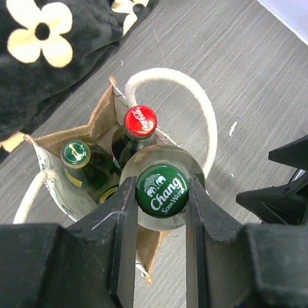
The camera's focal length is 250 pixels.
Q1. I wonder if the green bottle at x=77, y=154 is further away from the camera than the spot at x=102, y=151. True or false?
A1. false

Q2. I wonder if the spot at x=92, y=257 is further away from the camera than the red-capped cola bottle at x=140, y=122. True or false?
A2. false

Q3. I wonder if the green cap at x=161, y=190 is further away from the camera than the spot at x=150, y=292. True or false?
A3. false

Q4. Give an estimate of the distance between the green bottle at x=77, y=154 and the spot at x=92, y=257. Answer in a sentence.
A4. I'd say 8.3 in.

